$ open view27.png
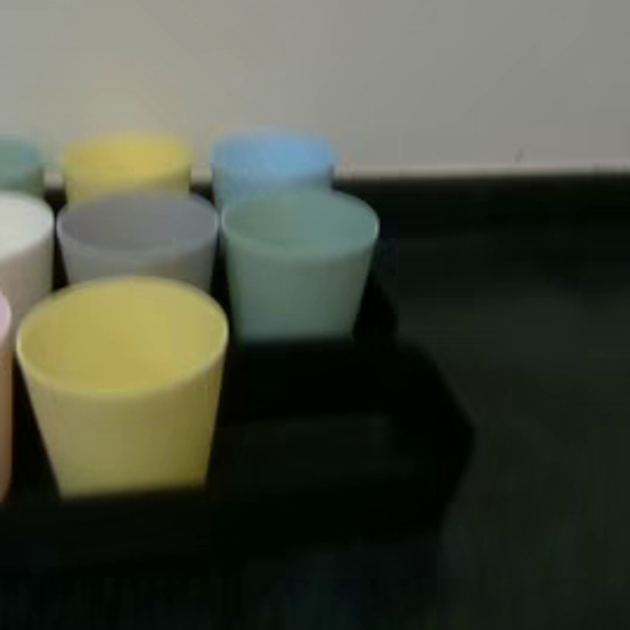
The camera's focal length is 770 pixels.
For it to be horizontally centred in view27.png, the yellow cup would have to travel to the right.
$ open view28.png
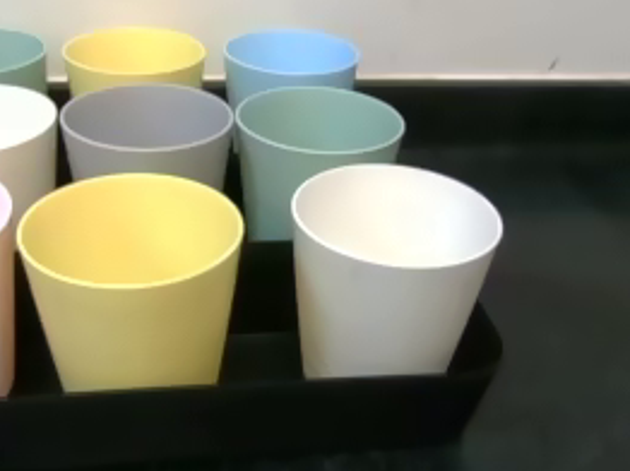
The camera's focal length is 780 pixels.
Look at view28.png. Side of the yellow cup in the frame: left.
